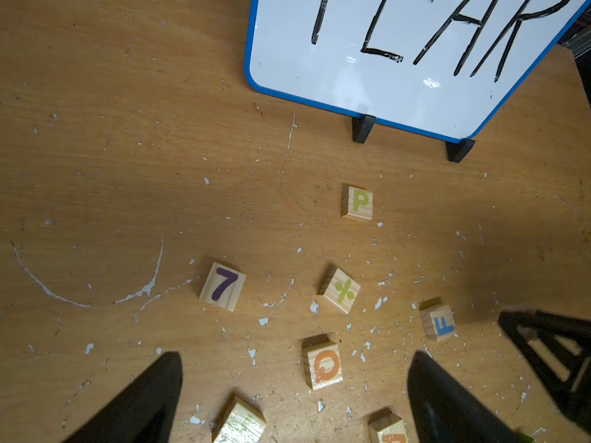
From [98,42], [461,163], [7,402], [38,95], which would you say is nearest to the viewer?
[7,402]

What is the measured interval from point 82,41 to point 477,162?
0.49 meters

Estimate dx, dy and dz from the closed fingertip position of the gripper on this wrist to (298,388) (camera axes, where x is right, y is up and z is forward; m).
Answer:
(0.006, -0.087, 0.123)

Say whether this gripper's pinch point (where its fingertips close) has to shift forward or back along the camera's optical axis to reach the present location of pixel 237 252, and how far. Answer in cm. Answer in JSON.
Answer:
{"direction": "forward", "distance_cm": 12.9}

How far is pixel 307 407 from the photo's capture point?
21.8 cm

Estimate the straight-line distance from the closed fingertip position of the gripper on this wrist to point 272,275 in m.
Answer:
0.14

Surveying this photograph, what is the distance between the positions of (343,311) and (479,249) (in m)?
0.23

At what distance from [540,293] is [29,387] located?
1.847 ft

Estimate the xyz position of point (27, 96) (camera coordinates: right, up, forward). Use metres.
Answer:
(-0.218, 0.095, 0.192)

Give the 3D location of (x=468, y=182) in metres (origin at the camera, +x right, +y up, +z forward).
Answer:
(0.244, 0.051, 0.362)

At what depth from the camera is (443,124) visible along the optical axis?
0.31m

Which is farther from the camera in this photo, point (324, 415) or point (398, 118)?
point (398, 118)

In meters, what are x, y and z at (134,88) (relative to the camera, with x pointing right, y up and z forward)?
(-0.150, 0.116, 0.224)

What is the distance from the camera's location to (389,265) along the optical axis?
0.922 feet

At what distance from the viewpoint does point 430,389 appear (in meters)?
0.08

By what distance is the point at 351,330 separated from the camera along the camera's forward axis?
24.8 cm

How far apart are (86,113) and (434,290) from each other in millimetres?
387

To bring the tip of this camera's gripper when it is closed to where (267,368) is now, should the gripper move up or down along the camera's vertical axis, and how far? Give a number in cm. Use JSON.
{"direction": "down", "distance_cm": 6.8}

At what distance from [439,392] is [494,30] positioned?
0.32 m

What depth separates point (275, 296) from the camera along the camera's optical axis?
0.748 feet

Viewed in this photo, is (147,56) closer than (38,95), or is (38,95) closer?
(38,95)

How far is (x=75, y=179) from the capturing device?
0.19m

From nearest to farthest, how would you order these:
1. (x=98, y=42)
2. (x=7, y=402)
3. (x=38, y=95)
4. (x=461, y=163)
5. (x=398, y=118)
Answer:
1. (x=7, y=402)
2. (x=38, y=95)
3. (x=98, y=42)
4. (x=398, y=118)
5. (x=461, y=163)

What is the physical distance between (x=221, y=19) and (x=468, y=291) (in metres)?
0.42

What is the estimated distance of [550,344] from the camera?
0.741 feet

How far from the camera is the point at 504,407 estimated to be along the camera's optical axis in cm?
29.6
